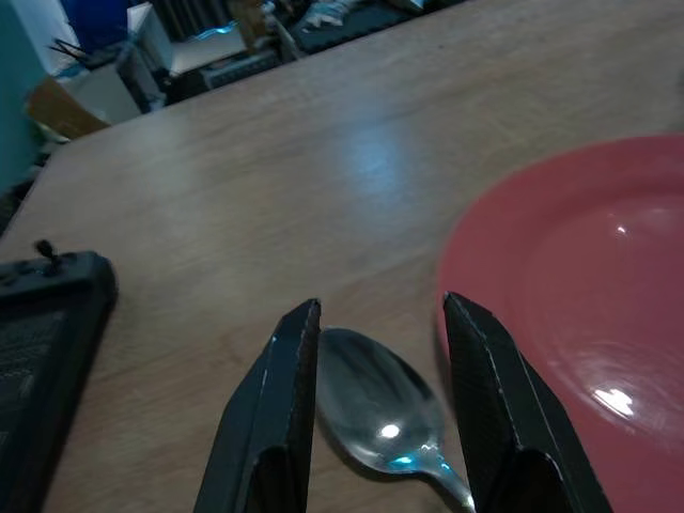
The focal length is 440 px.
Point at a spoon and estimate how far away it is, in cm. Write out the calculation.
Location: (376, 405)
Endpoints: (359, 461), (430, 390)
Size in pixels = √((430 − 359)² + (461 − 390)²) = 100 px
Actual size ≈ 3.7 cm
Distance from the camera = focal length × actual size ÷ size in pixels = 440 × 3.7 ÷ 100 = 16.3 cm
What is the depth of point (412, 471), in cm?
16.0
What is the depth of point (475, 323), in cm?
9.0
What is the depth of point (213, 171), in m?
0.396
